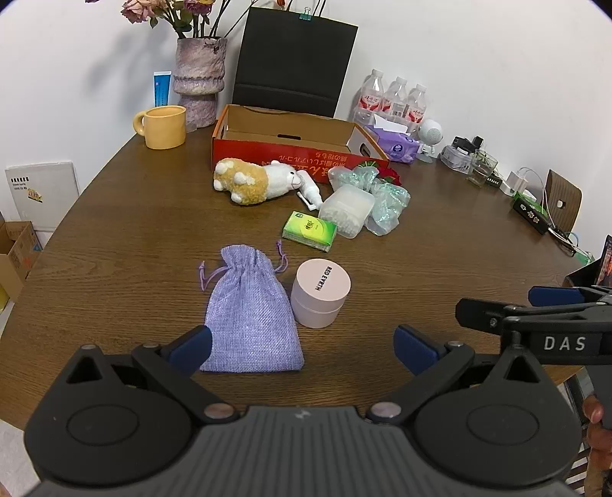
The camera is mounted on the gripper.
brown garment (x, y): not in view
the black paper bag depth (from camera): 55 cm
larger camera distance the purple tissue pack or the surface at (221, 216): the purple tissue pack
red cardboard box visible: yes
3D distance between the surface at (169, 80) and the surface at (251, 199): 46 cm
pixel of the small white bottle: (308, 189)
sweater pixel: not in view
